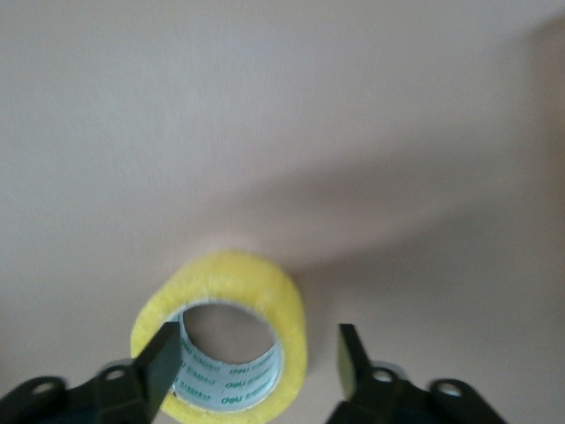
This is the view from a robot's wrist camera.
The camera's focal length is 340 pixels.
Question: Side offset from my fingertips to the tape seen at (255, 283) in inches?
Answer: 0.2 in to the left.

Question: Please tell me how far I should go up or down in the end effector's frame to center on the tape seen at (255, 283). (in inches)
Answer: 0.7 in up.

Question: Forward distance along the gripper's axis, fingertips to the tape seen at (255, 283) in inches?
Answer: 1.0 in.

